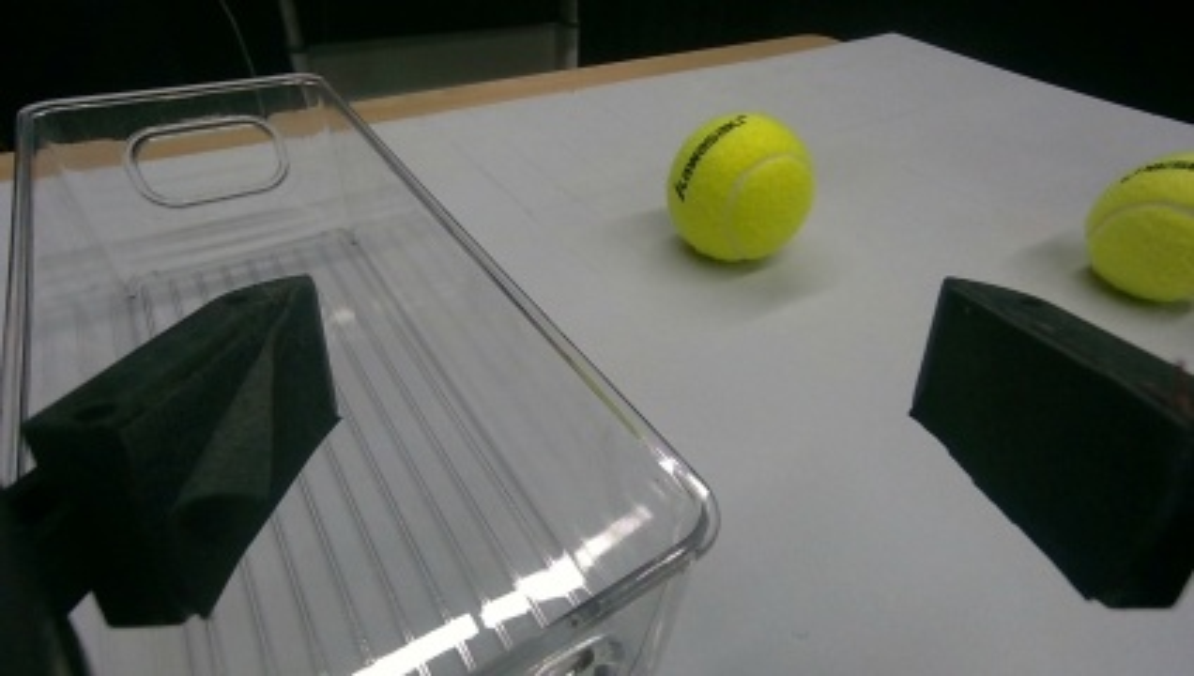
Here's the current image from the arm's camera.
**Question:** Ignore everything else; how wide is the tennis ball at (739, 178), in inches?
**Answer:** 2.5 inches, roughly.

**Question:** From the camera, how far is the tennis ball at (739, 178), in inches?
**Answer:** Close to 10.1 inches.

